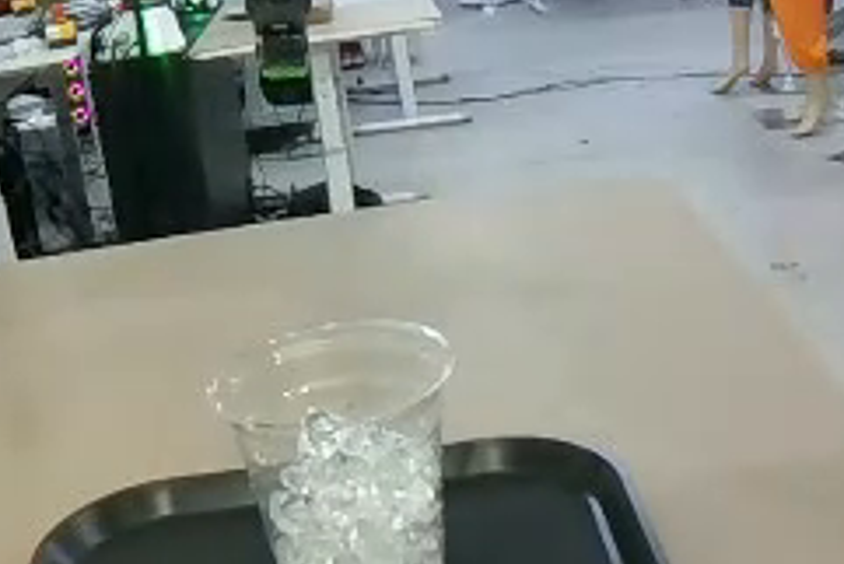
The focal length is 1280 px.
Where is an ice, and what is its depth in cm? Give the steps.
Pixel: (355, 513)
Edges: (271, 527), (439, 527)
Size in pixels = 439 - 271 = 168 px
Physical size ≈ 6.0 cm
Depth = focal length · physical size / size in pixels = 1280 · 6.0 / 168 = 45.7 cm
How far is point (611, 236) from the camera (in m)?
0.83
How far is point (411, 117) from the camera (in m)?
4.98
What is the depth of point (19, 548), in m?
0.57
